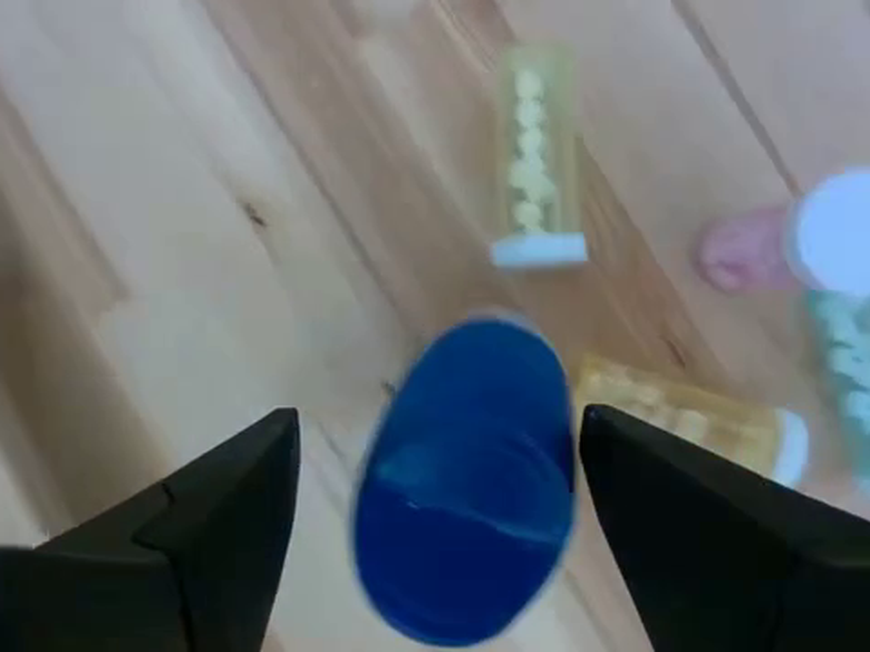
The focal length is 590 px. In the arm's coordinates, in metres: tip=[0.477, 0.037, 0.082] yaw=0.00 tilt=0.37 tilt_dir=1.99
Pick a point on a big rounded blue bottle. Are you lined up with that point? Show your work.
Big rounded blue bottle: pixel (463, 518)
Going straight down, the gripper lands at: (440, 434)
Offset right in the picture ≈ 0.004 m
Offset up in the picture ≈ -0.013 m
Picture right, in the arm's axes = (cos(yaw), sin(yaw)) = (cos(0.00), sin(0.00)) = (1.000, 0.000)
Picture up, in the arm's axes = (-sin(yaw), cos(yaw)) = (0.000, 1.000)
Move = offset right × picture right + offset up × picture up = 0.004 × (1.000, 0.000) + (-0.013) × (0.000, 1.000) = (0.004, -0.013) m
Target = tip + move = (0.477, 0.037) + (0.004, -0.013) = (0.481, 0.024) m
Distance to move = √(0.004² + (-0.013)²) = 0.014 m
Lined up (within 0.02 m)? 0.014 < 0.02, so yes
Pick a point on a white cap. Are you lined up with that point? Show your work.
White cap: pixel (861, 234)
Going straight down, the gripper lands at: (440, 434)
Offset right in the picture ≈ 0.084 m
Offset up in the picture ≈ 0.039 m
Picture right, in the arm's axes = (cos(yaw), sin(yaw)) = (cos(0.00), sin(0.00)) = (1.000, 0.000)
Picture up, in the arm's axes = (-sin(yaw), cos(yaw)) = (0.000, 1.000)
Move = offset right × picture right + offset up × picture up = 0.084 × (1.000, 0.000) + 0.039 × (0.000, 1.000) = (0.084, 0.039) m
Target = tip + move = (0.477, 0.037) + (0.084, 0.039) = (0.561, 0.076) m
Distance to move = √(0.084² + 0.039²) = 0.093 m
Lined up (within 0.02 m)? 0.093 ≥ 0.02, so no
